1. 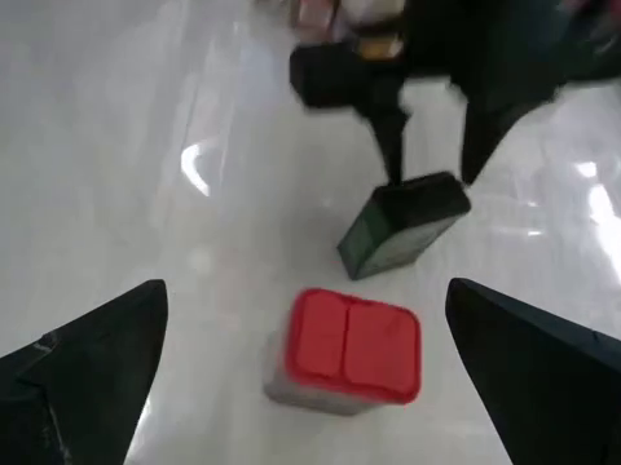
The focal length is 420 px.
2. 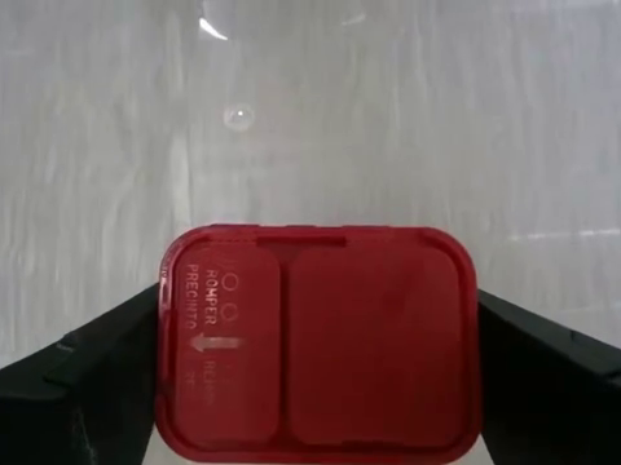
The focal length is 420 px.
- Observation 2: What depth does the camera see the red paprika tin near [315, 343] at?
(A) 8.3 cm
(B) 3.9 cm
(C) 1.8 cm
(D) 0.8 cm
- (A)
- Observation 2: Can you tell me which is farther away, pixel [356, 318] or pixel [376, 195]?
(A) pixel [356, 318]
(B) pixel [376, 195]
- (B)
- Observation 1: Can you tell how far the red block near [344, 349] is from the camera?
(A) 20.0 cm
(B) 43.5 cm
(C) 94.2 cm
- (A)
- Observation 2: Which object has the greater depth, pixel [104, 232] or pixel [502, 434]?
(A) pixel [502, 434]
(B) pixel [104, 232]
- (B)
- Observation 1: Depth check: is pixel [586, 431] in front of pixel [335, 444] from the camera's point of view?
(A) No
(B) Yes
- (B)
